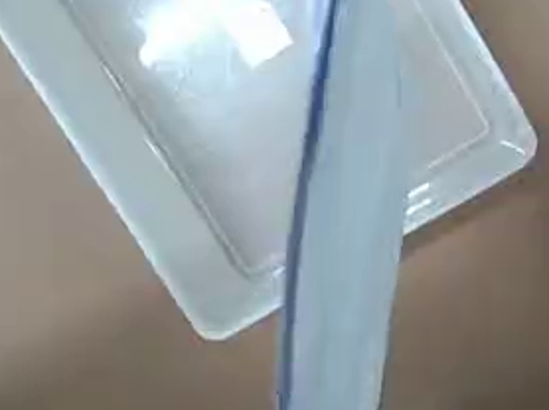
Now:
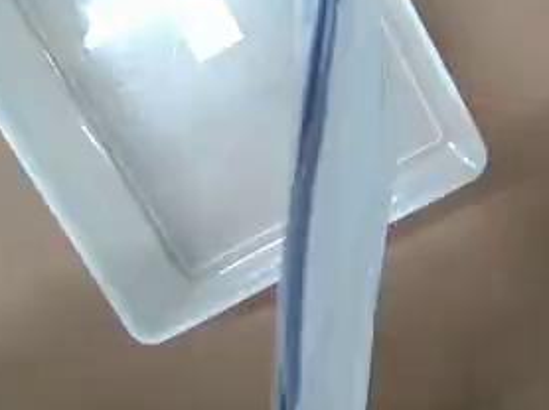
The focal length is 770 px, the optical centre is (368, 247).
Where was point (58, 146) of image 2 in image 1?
[121, 154]
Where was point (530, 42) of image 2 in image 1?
out of view
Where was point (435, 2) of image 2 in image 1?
out of view
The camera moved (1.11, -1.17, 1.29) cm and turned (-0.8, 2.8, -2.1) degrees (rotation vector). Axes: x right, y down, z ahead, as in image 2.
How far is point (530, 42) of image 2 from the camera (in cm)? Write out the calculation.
Match in image 1: out of view, so can't triangulate
Depth by eye ~ 52.1 cm
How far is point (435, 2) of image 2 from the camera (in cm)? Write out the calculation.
Match in image 1: out of view, so can't triangulate
Depth by eye ~ 51.6 cm
